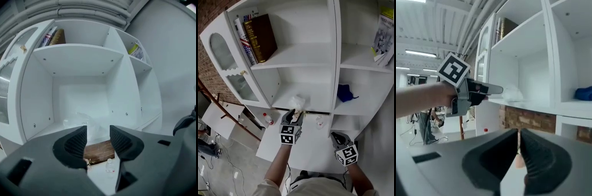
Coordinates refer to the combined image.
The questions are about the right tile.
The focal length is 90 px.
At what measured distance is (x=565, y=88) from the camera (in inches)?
6.75

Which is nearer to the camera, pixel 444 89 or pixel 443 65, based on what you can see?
pixel 443 65

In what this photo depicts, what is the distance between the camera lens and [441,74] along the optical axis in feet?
0.64

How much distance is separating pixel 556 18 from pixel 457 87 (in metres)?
0.36

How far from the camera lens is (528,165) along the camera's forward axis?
0.09m

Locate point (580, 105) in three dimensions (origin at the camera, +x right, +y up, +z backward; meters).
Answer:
(0.171, -0.022, -0.124)

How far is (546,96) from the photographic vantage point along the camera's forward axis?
1.391 ft

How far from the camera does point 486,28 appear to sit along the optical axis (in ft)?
2.01

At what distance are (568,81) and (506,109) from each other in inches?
29.46

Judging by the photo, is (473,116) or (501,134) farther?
(473,116)

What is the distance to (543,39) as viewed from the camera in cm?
31.0

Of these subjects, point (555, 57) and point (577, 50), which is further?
point (577, 50)

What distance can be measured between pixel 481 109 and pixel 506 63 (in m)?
0.46

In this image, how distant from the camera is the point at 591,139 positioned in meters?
0.25

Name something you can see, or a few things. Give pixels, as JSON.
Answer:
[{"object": "pack", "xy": [512, 92]}]

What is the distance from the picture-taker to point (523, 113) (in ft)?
2.25

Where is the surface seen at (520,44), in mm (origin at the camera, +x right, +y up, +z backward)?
(132, 290, -398)

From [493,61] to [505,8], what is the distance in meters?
0.40
